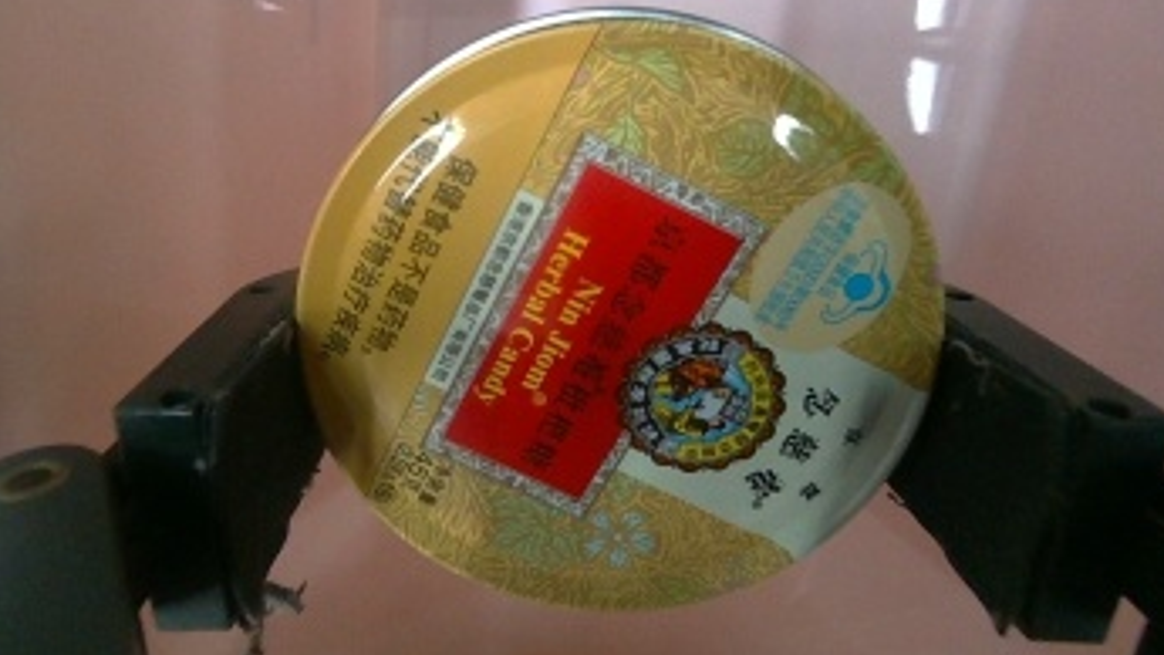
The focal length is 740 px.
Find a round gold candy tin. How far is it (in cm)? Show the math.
Location: (619, 288)
Opposite edges: (353, 160), (889, 466)
Span in the image = sqrt((889 - 353)^2 + (466 - 160)^2) = 617 px
True span ≈ 6.7 cm
Distance from the camera = focal length * true span / span in the image = 740 * 6.7 / 617 = 8.0 cm
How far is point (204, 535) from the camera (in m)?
0.067
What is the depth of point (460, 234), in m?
0.076
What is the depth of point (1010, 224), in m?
0.178
